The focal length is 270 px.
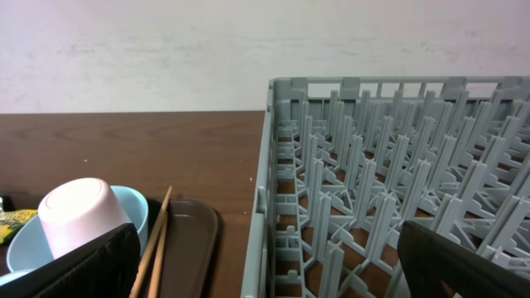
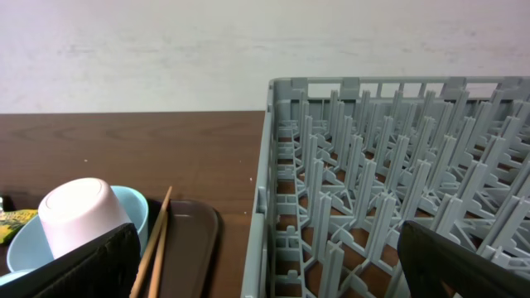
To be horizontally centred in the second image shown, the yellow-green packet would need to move right.
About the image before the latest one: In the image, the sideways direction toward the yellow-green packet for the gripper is left.
